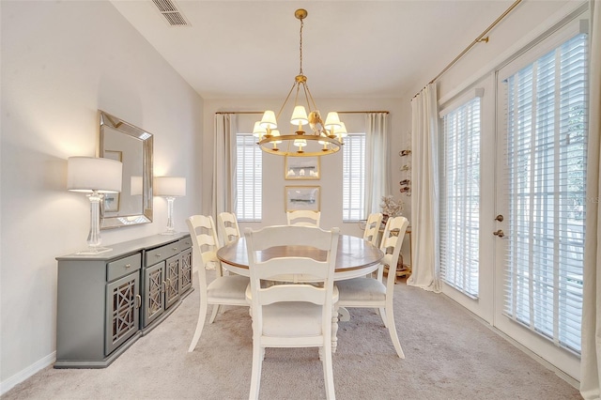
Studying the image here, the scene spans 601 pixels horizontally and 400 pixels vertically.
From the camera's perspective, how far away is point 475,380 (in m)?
1.68

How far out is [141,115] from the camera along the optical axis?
2.94 metres

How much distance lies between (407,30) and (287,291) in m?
2.85

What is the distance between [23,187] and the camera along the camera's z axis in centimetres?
170

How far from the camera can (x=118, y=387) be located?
162 centimetres

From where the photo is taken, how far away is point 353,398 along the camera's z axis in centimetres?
153

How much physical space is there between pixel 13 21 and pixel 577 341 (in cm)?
393

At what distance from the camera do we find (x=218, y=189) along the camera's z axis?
14.9 feet

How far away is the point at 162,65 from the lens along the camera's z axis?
3355mm

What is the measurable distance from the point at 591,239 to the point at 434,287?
203 centimetres

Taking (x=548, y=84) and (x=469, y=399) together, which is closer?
(x=469, y=399)

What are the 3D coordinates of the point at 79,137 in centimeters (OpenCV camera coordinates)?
(-172, -49, 212)

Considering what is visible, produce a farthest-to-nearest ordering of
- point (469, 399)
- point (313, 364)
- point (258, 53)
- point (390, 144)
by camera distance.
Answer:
point (390, 144) → point (258, 53) → point (313, 364) → point (469, 399)

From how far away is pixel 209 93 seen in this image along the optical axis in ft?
14.7

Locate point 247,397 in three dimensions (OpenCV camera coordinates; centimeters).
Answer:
(-30, 112, 154)

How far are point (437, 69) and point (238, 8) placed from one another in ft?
8.03

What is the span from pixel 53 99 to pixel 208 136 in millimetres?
2841

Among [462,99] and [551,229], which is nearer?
[551,229]

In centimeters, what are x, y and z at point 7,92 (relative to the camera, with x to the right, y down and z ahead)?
(-174, -64, 161)

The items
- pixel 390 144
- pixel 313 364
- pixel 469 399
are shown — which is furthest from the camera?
pixel 390 144

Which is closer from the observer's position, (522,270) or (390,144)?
(522,270)

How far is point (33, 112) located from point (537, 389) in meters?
3.56

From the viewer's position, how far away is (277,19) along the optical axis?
8.54ft
